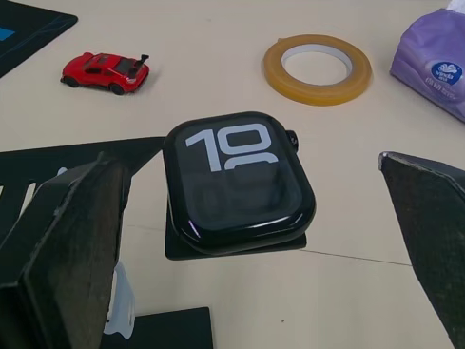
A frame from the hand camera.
Input: Along its longest axis, how long is the red toy car in cm? Digits only.
Output: 9.7
Input: Which object, the red toy car or the purple tissue pack, has more distance to the camera?
Output: red toy car
Input: How wide is the red toy car from the gripper's point of view in cm? Digits only.
Output: 3.9
